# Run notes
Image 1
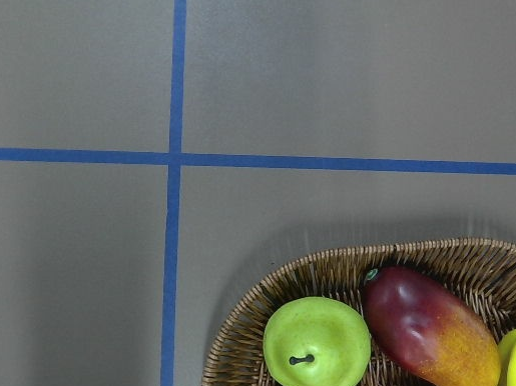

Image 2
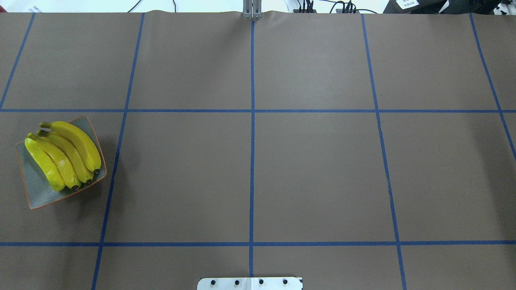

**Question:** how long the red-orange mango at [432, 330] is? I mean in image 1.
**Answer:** 11.1 cm

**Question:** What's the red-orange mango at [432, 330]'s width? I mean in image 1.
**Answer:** 6.1 cm

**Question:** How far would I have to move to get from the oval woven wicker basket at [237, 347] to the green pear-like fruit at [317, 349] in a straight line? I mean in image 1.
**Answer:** 7.0 cm

